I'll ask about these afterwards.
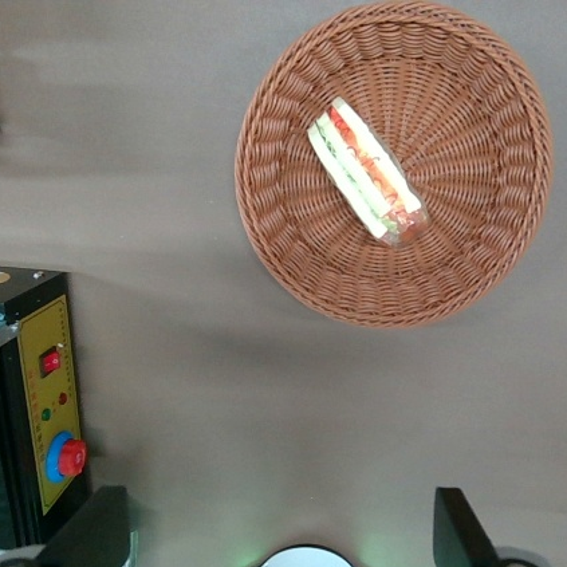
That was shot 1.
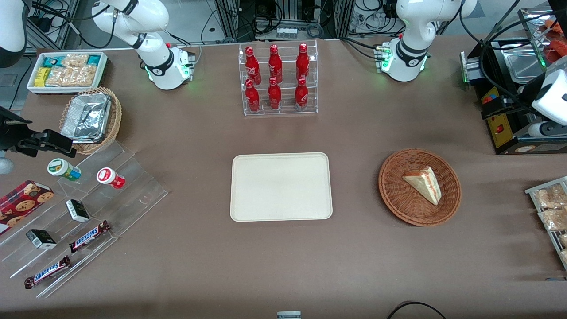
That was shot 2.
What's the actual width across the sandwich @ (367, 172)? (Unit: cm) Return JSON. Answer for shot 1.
{"result_cm": 5.3}
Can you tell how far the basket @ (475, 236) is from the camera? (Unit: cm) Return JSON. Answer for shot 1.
{"result_cm": 53.9}
